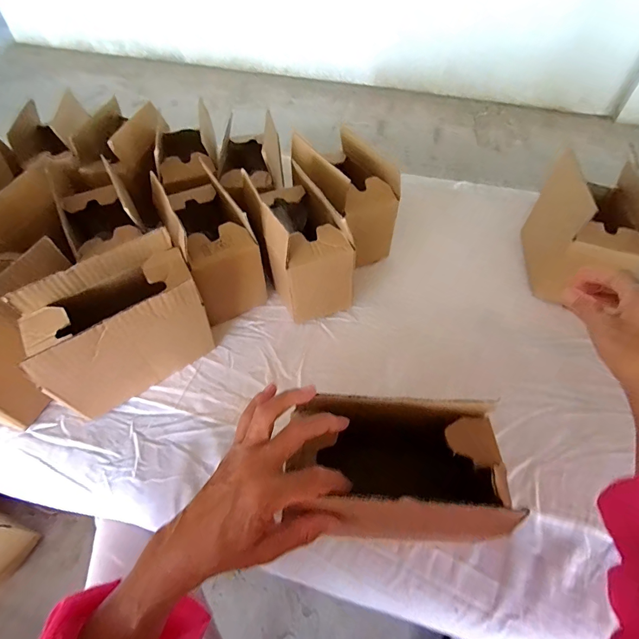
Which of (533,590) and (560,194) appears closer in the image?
(533,590)

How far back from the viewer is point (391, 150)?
238.4 centimetres

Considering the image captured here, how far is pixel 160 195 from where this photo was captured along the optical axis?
51.2 cm

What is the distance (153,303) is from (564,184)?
24.15 inches

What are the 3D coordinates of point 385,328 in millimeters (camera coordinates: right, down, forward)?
(104, 14, 567)

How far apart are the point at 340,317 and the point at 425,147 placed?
2415mm

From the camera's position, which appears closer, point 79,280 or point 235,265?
point 79,280

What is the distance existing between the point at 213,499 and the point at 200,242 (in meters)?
0.33

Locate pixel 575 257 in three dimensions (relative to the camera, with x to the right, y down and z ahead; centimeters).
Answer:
(35.2, -8.5, 49.8)

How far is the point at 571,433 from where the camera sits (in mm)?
453

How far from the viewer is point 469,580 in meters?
0.36

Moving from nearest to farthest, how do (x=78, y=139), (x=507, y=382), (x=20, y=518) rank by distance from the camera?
(x=507, y=382) → (x=78, y=139) → (x=20, y=518)

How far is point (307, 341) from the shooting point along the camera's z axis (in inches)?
20.87

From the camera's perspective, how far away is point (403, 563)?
368mm

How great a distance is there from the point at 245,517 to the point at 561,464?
1.274 feet

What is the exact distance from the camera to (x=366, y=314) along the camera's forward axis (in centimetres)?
57.4

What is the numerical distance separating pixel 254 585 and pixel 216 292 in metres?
0.78

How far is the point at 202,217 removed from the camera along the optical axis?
577 mm

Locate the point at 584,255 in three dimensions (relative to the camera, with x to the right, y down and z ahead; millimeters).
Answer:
(358, -86, 488)

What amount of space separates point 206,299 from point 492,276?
480 millimetres

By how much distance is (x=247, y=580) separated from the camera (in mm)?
891

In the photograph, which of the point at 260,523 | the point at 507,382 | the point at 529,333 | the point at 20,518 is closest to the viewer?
the point at 260,523
